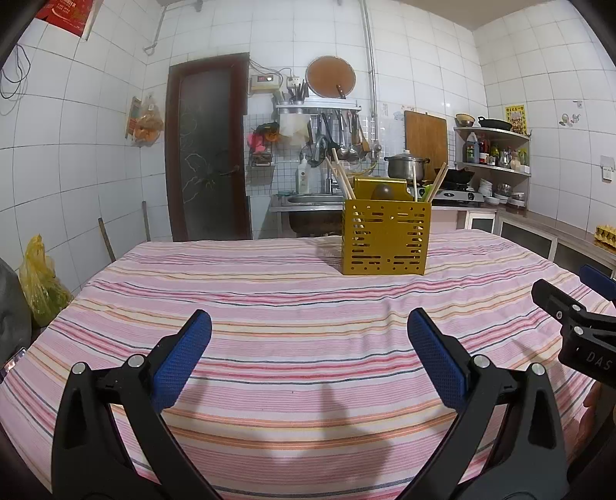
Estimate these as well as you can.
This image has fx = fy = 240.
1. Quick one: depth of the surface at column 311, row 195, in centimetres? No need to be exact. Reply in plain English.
The estimated depth of the surface at column 311, row 195 from the camera is 156 cm.
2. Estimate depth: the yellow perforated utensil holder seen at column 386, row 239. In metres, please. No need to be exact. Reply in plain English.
The camera sees the yellow perforated utensil holder seen at column 386, row 239 at a depth of 0.39 m.
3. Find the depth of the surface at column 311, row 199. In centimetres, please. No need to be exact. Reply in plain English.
The z-distance from the camera to the surface at column 311, row 199 is 144 cm.
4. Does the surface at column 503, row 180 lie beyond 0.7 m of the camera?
Yes
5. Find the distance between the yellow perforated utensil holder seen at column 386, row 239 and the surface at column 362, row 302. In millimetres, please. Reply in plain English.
The segment joining the yellow perforated utensil holder seen at column 386, row 239 and the surface at column 362, row 302 has a length of 127 mm.
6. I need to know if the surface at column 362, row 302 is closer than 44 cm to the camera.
Yes
